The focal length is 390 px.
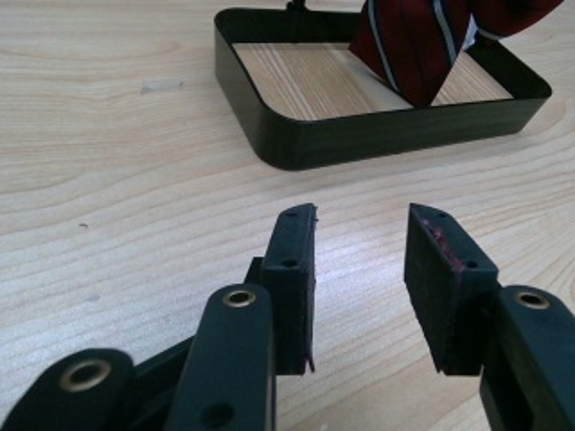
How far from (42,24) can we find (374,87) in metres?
0.187

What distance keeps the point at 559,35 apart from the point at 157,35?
0.409 metres

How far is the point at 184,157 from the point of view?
182mm

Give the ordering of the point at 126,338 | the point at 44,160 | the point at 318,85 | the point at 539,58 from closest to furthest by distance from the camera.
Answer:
the point at 126,338, the point at 44,160, the point at 318,85, the point at 539,58

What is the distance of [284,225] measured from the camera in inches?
3.65

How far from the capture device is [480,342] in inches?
2.88

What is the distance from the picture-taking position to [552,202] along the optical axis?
21.3 centimetres

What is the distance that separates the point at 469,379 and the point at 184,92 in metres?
0.189

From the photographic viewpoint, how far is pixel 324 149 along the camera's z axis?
0.184 metres

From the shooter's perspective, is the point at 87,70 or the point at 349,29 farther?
the point at 349,29

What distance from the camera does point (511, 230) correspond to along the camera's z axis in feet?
0.631

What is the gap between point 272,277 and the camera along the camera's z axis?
75 millimetres

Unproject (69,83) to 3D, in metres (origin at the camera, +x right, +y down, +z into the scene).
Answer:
(-0.105, -0.064, 0.198)

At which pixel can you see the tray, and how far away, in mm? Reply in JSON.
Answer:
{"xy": [318, 139], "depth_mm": 176}

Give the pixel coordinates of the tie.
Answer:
(414, 43)

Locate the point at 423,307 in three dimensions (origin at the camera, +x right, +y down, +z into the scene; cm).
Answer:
(3.1, 2.1, 8.7)

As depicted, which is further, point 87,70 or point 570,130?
point 570,130

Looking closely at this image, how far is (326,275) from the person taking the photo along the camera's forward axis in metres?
0.157

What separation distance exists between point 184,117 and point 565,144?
251 millimetres
